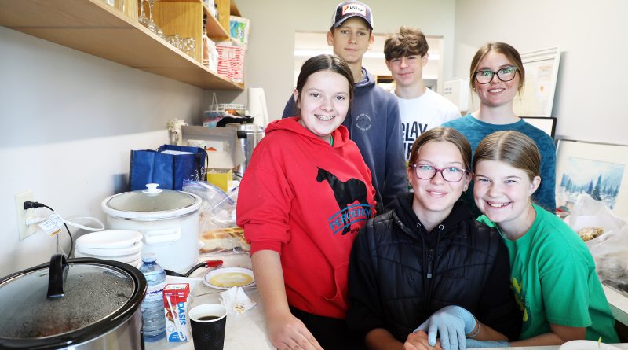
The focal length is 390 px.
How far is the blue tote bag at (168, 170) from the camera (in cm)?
160.6
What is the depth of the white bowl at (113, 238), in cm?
103.5
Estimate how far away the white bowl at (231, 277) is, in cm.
126.2
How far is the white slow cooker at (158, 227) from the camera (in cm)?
125.3
